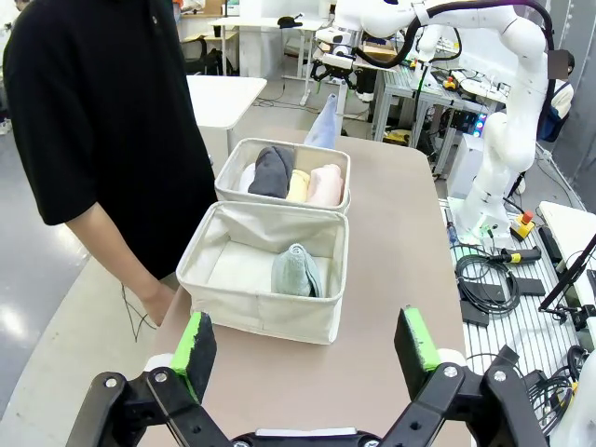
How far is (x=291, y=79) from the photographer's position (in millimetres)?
4139

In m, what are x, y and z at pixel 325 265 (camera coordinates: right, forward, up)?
(0.063, 0.717, -0.083)

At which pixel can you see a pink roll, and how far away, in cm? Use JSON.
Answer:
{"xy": [325, 182], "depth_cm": 77.2}

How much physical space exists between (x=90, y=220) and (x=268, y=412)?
0.45 meters

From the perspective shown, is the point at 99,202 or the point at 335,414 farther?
the point at 99,202

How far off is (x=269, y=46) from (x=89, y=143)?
373.5 centimetres

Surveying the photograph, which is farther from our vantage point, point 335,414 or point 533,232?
point 533,232

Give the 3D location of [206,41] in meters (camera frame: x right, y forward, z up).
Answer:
(-1.041, 3.399, 2.147)

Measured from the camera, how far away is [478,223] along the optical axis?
1.00 metres

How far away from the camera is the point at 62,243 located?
184.4 centimetres

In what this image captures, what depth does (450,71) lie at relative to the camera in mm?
2303

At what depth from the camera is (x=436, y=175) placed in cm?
250.0

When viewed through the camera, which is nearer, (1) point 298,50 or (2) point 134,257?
(2) point 134,257

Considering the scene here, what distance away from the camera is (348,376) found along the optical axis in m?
0.55

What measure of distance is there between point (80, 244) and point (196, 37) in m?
2.74

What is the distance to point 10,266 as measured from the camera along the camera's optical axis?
1645 millimetres

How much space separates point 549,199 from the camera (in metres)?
2.40

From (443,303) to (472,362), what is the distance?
212mm
